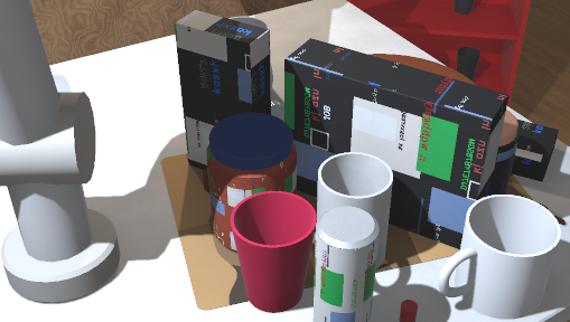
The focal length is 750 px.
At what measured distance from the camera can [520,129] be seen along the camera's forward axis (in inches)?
36.25

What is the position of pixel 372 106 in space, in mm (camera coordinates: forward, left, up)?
(748, -87, 54)

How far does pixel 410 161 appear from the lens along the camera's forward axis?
75.9 cm

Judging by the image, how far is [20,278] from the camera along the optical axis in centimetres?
72.3

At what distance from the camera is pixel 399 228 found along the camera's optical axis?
81.6 centimetres

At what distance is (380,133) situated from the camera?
76.1 centimetres

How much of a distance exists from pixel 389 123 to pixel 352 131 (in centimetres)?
4.7

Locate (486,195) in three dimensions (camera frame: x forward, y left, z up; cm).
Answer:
(78.5, -21.5, -3.6)

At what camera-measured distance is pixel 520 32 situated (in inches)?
77.17

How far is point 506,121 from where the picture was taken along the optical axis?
0.806 metres

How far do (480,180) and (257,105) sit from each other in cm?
25.2

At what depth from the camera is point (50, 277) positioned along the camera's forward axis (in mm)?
718

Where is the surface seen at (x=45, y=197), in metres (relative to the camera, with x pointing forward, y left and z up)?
(0.688, 0.211, -0.032)

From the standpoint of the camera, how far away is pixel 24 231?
721 mm
